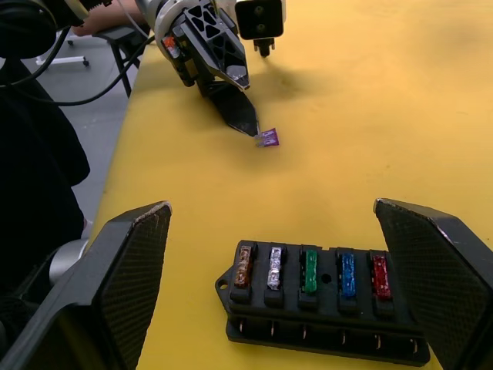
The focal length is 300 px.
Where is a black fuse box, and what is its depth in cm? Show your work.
Location: (323, 302)
Opposite edges: (318, 351), (332, 247)
Size in pixels = sqrt((332 - 318)^2 + (351 - 247)^2) = 105 px
Real size: about 5.1 cm
Depth = focal length * real size / size in pixels = 300 * 5.1 / 105 = 14.6 cm
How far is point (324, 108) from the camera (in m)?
0.278
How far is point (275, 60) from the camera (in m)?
0.341
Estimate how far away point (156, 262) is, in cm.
8.9
